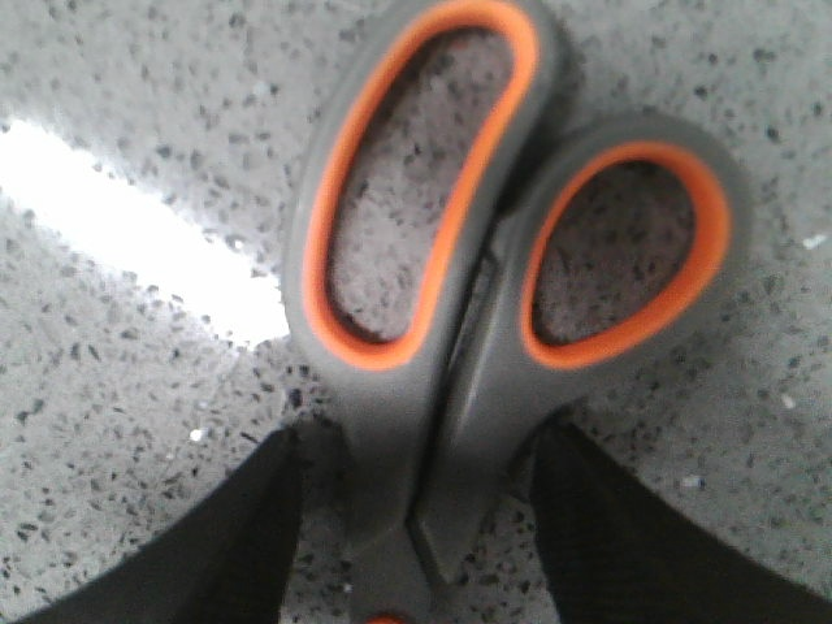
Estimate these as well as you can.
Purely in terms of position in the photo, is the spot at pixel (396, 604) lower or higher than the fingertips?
Lower.
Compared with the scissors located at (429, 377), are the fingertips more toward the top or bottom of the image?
Bottom.
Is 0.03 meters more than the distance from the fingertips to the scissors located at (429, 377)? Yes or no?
Yes.
